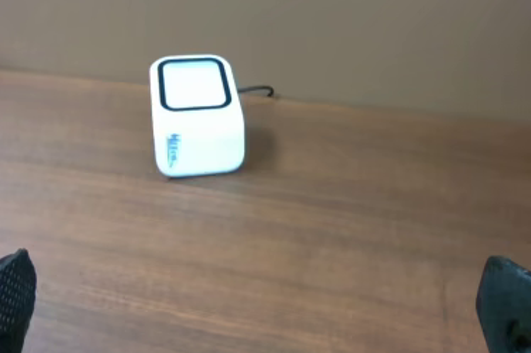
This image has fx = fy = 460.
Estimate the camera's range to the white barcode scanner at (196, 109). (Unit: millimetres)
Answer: 466
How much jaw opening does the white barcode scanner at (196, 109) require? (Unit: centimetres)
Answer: 8.9
